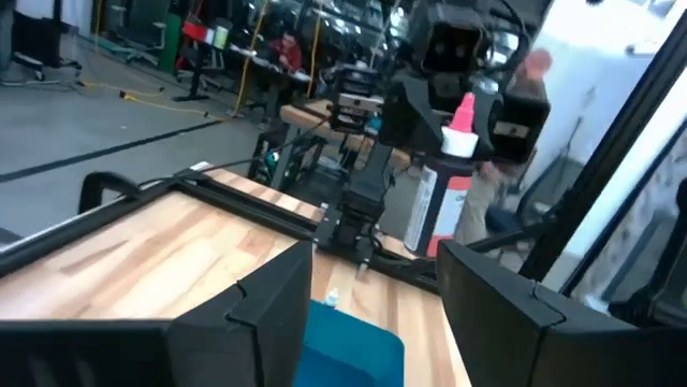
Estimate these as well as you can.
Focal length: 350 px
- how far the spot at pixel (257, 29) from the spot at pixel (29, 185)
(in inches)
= 105.0
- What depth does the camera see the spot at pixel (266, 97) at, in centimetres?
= 448.2
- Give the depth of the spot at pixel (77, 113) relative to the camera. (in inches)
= 112.7
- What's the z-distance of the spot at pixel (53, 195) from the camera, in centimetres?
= 184.8
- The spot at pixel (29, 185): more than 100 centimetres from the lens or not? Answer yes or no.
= yes
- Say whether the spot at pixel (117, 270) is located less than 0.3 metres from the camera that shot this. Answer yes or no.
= no
